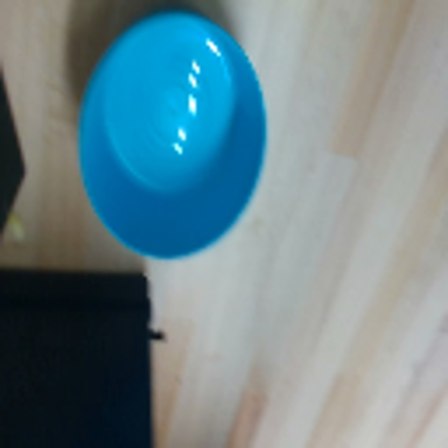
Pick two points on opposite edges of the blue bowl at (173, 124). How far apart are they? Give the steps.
Real span: about 12.0 cm
Edge pixels: (82, 134), (264, 134)
Apparent span = 264 - 82 = 182 px
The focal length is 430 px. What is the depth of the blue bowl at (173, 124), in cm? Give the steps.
Distance = focal length * real span / apparent span = 430 * 12.0 / 182 = 28.4 cm
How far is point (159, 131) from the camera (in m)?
0.31
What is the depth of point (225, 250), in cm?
37.2
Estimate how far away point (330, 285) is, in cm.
40.8
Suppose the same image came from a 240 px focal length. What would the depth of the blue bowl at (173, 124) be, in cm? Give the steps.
Distance = focal length * real span / apparent span = 240 * 12.0 / 182 = 15.8 cm
